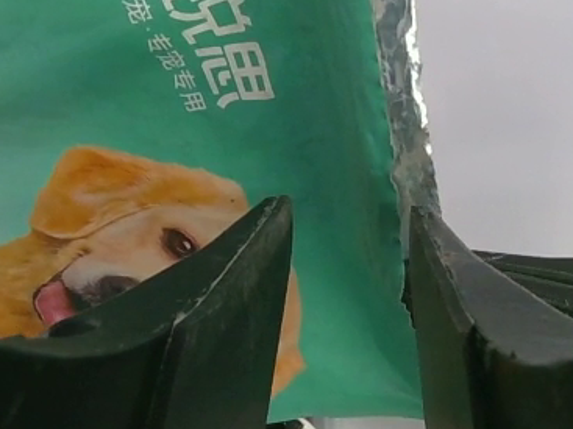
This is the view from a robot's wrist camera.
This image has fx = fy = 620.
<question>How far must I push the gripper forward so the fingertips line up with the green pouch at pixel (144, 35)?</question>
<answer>Around 4.3 centimeters</answer>
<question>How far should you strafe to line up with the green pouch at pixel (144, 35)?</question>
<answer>5.5 centimeters left</answer>
